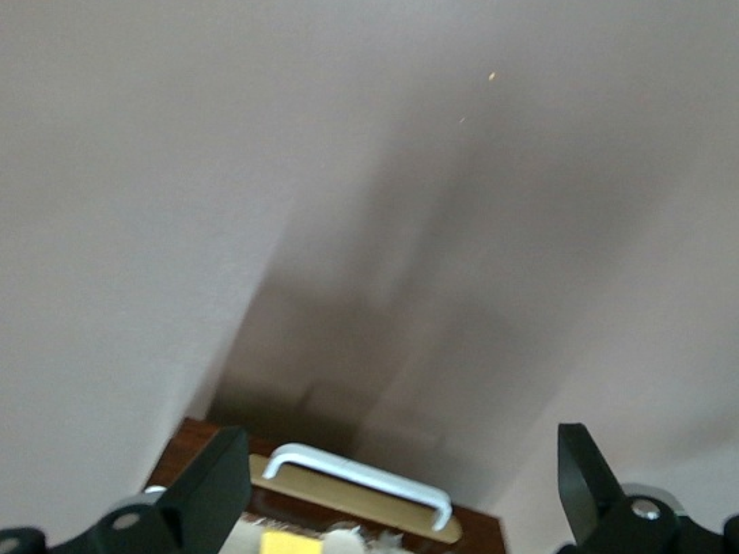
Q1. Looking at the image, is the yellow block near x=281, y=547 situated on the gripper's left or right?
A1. left

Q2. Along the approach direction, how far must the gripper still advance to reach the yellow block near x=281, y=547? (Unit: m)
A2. about 0.252 meters

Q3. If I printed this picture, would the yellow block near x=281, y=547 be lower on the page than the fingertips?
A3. yes

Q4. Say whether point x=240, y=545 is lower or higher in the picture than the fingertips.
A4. lower

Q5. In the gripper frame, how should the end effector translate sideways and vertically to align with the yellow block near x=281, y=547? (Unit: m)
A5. left by 0.119 meters / down by 0.227 meters

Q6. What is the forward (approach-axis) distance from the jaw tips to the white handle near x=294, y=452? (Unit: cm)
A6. about 25.4 centimeters

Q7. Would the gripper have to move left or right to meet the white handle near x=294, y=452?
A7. left

